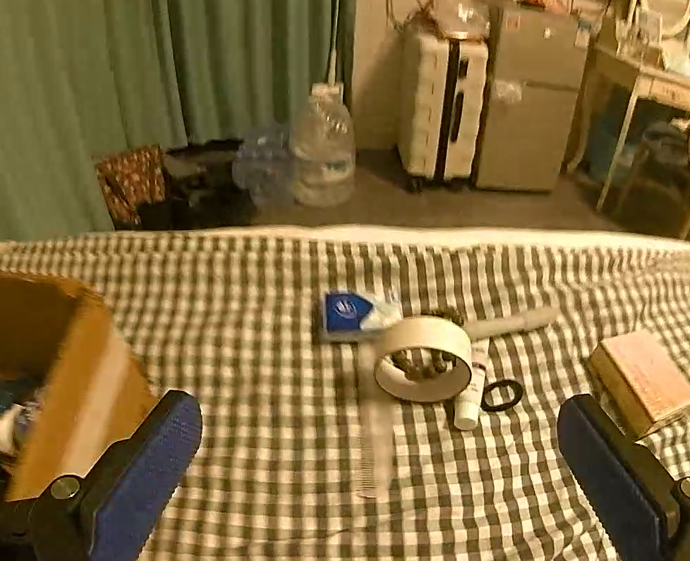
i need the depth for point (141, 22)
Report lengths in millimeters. 1527 mm.
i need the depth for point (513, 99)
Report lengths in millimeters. 1446 mm.
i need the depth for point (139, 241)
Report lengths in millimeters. 479 mm.
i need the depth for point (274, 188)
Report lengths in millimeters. 1644 mm.
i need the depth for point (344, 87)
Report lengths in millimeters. 1882 mm.
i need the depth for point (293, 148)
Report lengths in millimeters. 1555 mm.
